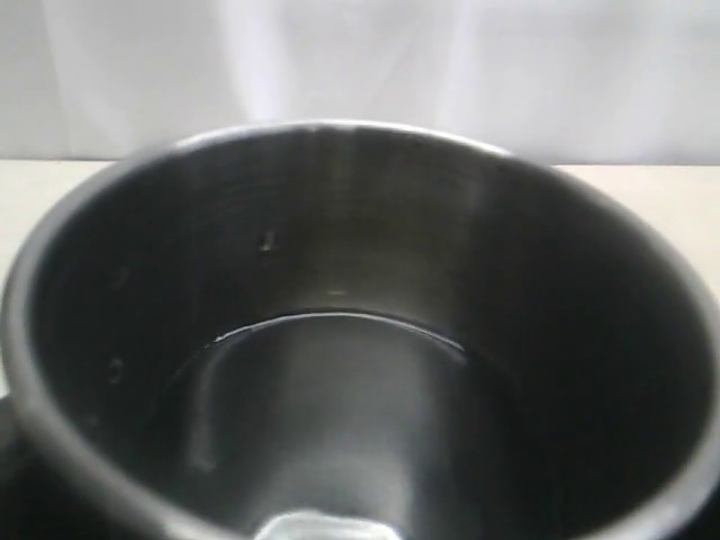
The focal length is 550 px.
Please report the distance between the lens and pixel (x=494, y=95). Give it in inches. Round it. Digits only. 17
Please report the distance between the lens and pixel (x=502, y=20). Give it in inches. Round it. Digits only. 16
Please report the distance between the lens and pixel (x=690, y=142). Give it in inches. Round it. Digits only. 19
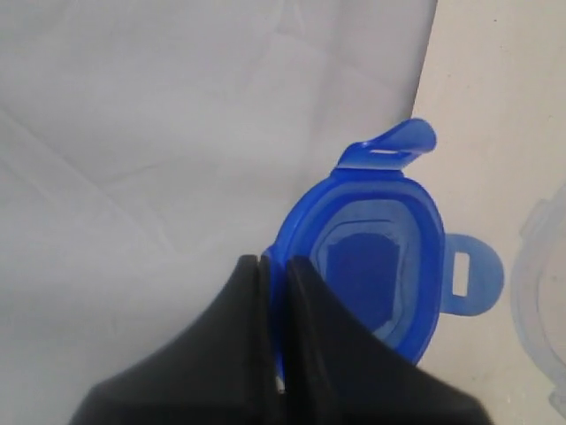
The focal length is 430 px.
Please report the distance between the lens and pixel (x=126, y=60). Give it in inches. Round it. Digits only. 16
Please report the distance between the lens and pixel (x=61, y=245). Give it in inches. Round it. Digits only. 15
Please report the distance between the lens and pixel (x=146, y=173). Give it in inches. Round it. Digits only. 16
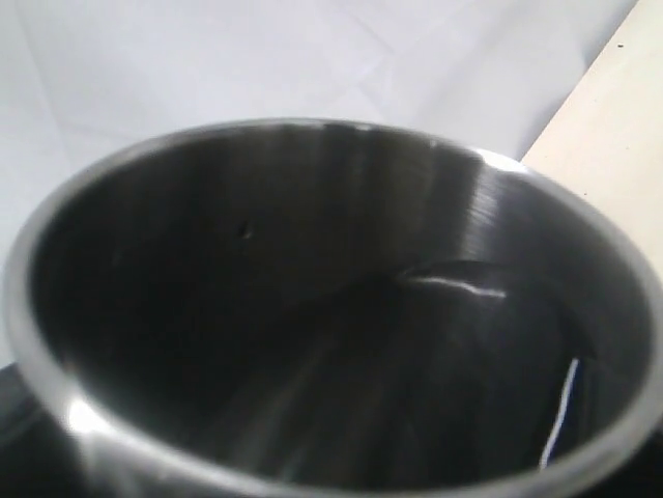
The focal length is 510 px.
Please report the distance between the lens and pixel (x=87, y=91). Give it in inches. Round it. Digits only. 14
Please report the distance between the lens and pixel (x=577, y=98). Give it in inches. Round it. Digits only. 21
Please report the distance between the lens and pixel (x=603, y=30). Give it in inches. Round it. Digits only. 22
